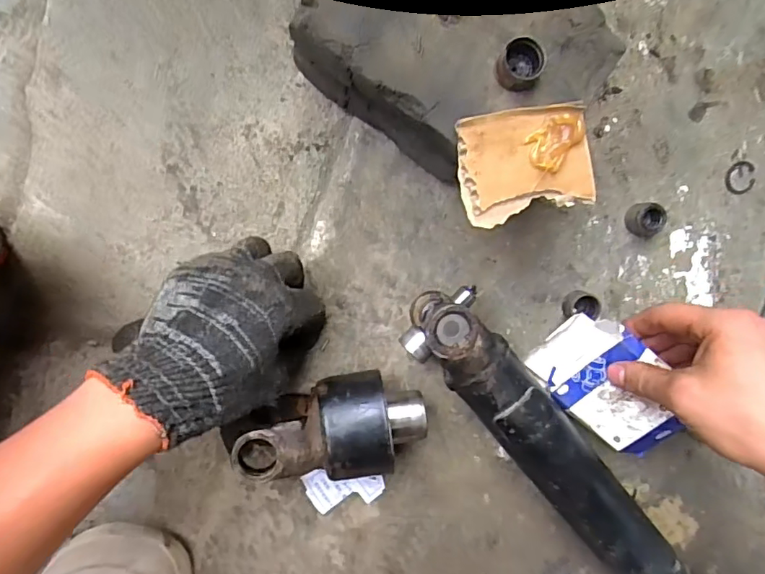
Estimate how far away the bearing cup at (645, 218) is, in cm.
40.4
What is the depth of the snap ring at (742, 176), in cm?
41.8
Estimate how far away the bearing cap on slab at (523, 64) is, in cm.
28.7
